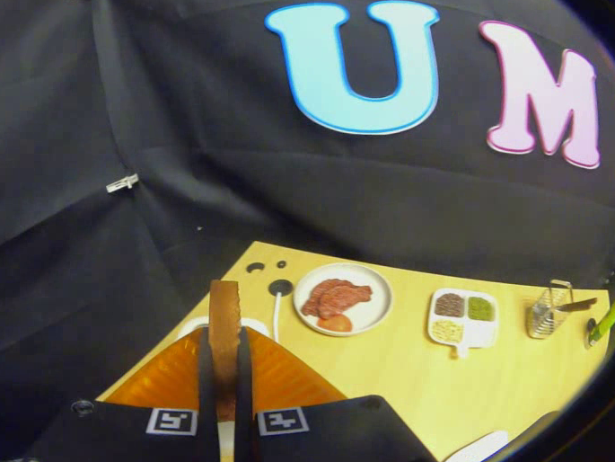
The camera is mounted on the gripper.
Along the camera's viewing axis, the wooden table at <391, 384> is 41.5 centimeters out.
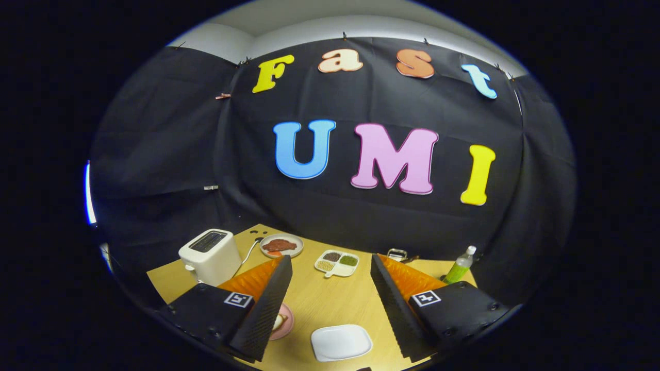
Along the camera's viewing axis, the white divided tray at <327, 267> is 55.8 centimeters out.
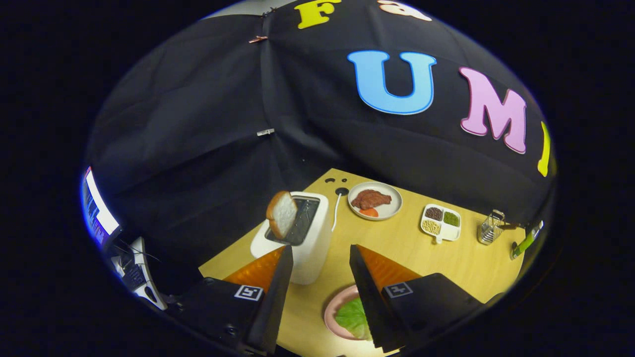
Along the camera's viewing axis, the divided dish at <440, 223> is 41.2 centimeters out.
